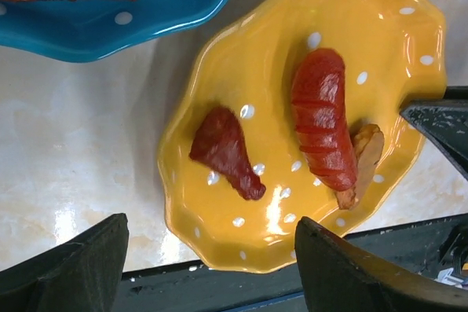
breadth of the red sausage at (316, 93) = 26 millimetres
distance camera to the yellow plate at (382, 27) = 191 millimetres
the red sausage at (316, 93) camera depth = 172 millimetres
